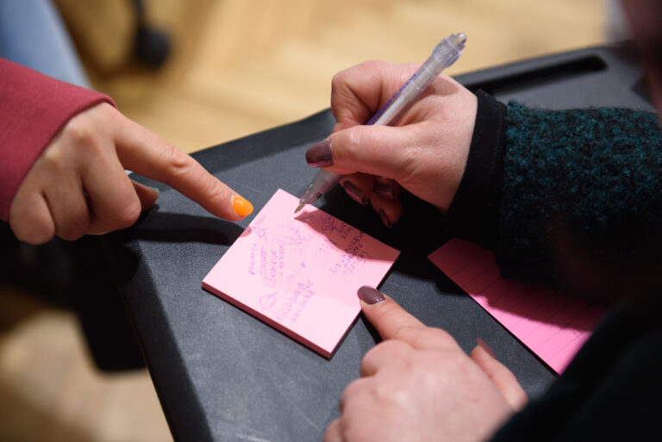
Width of the handwritten note on pink paper at (301, 272) greater than 4 cm? (Y/N)
Answer: Y
Measure the straight-line distance from the handwritten note on pink paper at (301, 272) to the white and purple pen at (396, 105).
Answer: around 9.7 cm
